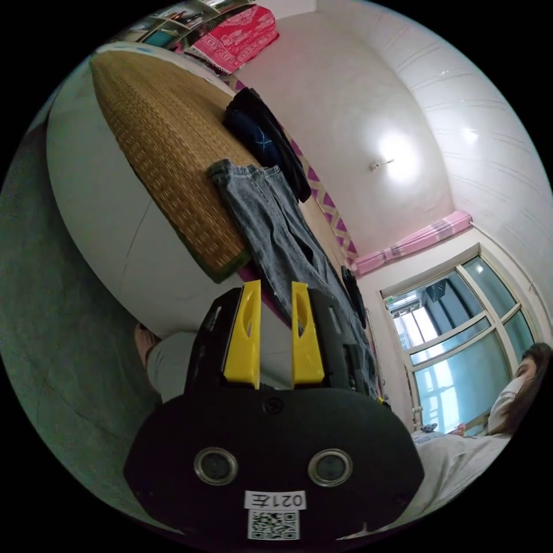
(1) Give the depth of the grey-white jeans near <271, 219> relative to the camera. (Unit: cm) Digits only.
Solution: 27.2
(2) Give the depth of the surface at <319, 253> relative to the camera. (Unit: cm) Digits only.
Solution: 63.2
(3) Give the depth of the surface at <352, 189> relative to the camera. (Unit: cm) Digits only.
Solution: 183.4
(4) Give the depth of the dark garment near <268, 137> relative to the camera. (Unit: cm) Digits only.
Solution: 36.7
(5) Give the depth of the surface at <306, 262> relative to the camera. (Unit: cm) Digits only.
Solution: 39.5
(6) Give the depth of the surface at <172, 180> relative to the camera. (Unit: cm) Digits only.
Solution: 14.7
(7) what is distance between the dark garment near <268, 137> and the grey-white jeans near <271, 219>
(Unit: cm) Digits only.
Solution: 32.8
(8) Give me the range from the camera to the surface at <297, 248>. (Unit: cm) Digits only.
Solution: 37.5
